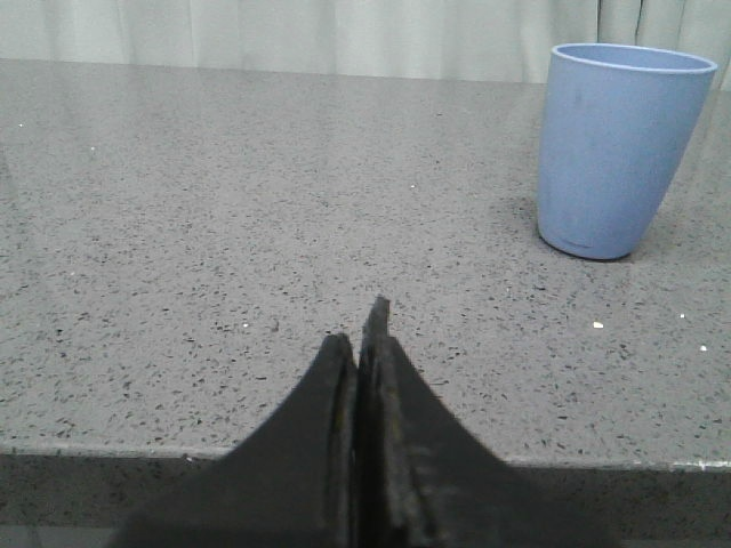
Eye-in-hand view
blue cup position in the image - (x=617, y=148)
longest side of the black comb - Not in frame.
